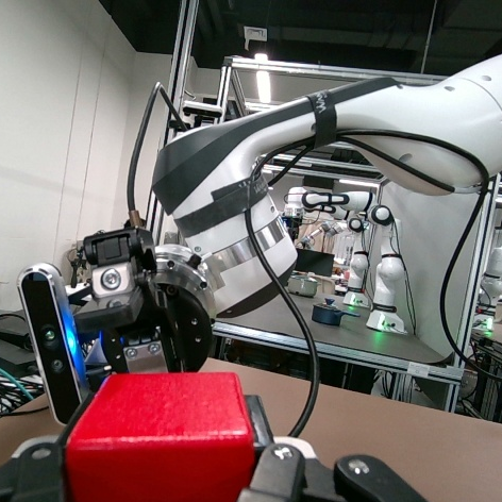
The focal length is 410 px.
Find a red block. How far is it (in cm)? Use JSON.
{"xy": [160, 440], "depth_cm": 11.1}
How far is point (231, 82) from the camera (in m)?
2.098
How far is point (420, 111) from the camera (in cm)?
40.0
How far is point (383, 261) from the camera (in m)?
2.463
